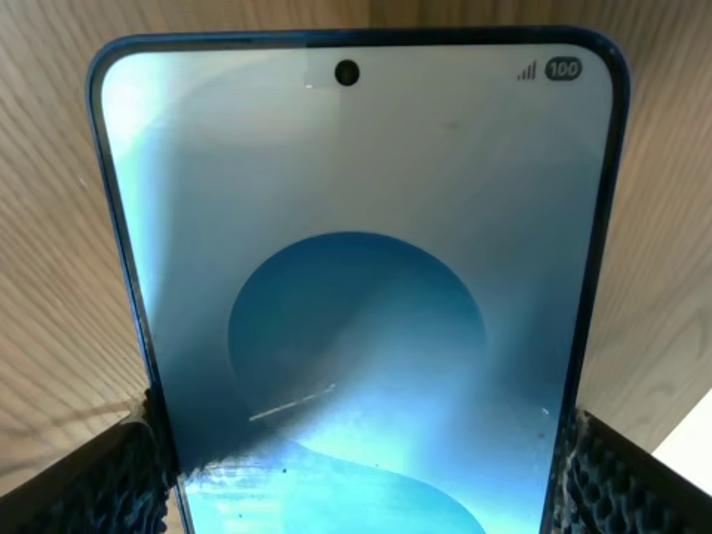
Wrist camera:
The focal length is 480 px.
Question: Pick the farther one: the surface at x=485, y=138 or the surface at x=659, y=246. Answer in a sentence.
Answer: Seen from the camera, of the surface at x=485, y=138 and the surface at x=659, y=246 the further one is the surface at x=659, y=246.

Question: I'm checking: the surface at x=146, y=292 further than 10 centimetres from the camera? Write 1 for yes and 0 for no.
Answer: 0

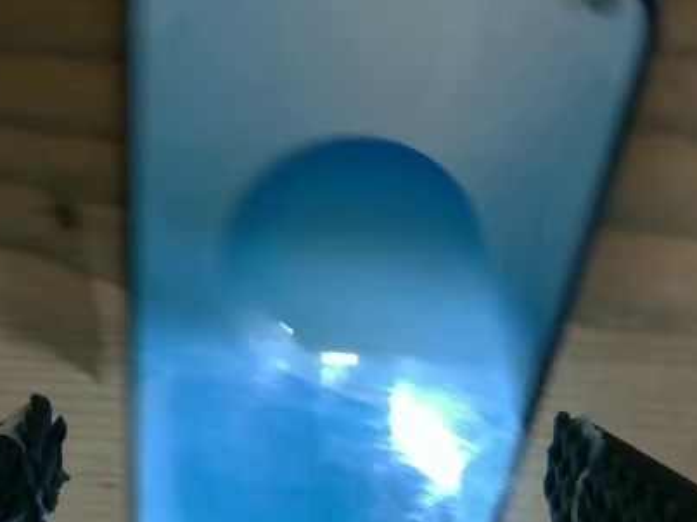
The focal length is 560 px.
Question: I'm checking: the surface at x=585, y=267 further than 20 centimetres from the camera? Write 1 for yes and 0 for no.
Answer: 0

